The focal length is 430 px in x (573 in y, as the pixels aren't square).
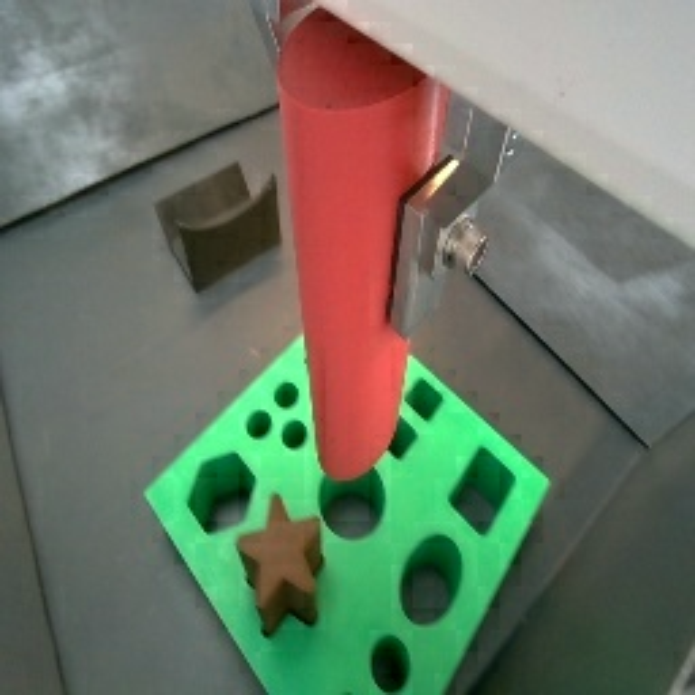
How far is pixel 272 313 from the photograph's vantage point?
49.2 cm

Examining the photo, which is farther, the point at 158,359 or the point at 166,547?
the point at 158,359

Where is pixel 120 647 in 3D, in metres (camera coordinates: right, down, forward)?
(-0.168, 0.172, 0.324)

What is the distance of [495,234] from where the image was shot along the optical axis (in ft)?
1.682

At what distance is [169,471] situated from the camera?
0.340 metres

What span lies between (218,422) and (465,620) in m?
0.223

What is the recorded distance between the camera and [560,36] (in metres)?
0.061

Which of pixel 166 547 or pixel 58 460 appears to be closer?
pixel 166 547

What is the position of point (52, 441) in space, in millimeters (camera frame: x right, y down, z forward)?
(-278, 66, 408)

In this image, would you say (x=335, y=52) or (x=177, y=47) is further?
(x=177, y=47)

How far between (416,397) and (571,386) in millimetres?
180

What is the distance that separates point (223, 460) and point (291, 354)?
95 millimetres

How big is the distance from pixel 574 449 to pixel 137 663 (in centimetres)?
40.7

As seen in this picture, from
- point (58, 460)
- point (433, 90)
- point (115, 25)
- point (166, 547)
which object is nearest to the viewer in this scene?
point (433, 90)

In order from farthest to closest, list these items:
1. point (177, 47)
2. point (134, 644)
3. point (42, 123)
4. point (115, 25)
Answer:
point (177, 47) → point (115, 25) → point (42, 123) → point (134, 644)

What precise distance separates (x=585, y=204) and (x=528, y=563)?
0.968ft

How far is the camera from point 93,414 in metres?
0.423

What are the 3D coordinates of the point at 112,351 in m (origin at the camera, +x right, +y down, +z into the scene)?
(-0.248, 0.001, 0.462)

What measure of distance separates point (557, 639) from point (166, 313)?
440 millimetres

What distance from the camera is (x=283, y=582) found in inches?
10.07

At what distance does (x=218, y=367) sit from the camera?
0.453 m

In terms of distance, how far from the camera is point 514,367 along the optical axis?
458 mm

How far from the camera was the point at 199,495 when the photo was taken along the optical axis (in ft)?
1.146
